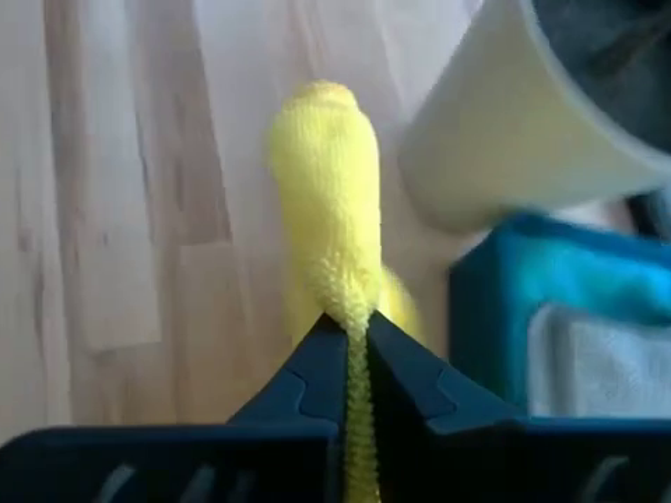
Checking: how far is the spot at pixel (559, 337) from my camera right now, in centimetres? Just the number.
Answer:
22.7
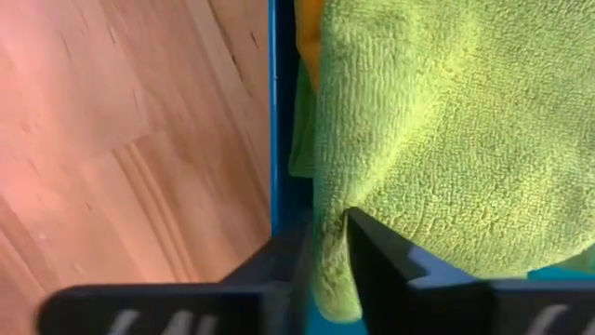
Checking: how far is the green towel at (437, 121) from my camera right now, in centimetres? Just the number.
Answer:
12.9
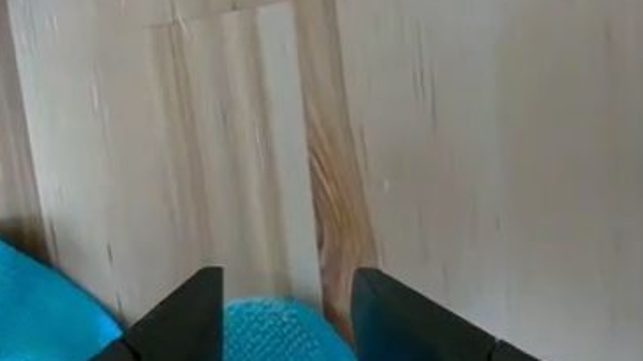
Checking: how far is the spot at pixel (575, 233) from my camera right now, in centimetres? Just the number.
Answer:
13.1
